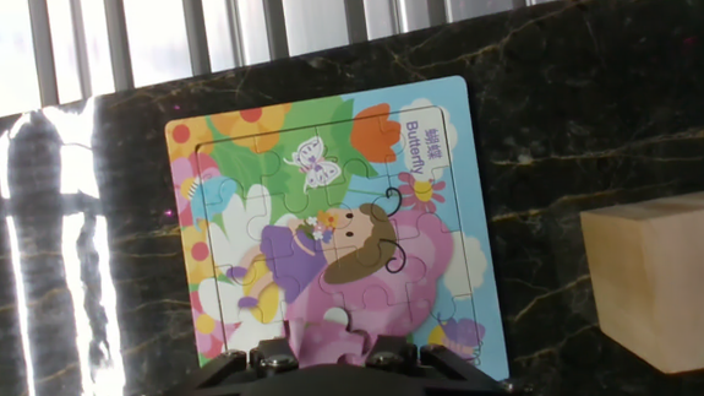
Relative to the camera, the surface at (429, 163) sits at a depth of 267 mm.
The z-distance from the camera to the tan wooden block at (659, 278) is 208 mm.
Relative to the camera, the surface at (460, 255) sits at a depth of 267 mm.
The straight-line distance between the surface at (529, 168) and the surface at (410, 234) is 65 mm.
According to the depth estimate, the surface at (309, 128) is 268 mm from the camera.
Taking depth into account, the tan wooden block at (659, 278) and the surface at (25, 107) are 300 mm apart.
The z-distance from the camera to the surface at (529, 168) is 268 mm.
